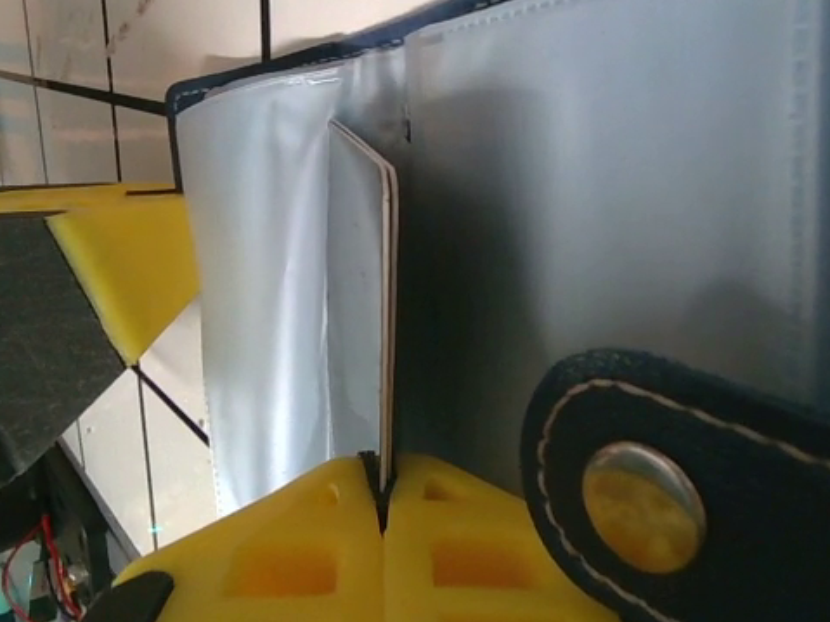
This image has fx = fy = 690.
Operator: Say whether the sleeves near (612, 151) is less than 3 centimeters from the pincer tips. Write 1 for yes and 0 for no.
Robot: 0
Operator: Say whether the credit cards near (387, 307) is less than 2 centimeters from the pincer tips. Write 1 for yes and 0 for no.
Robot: 0
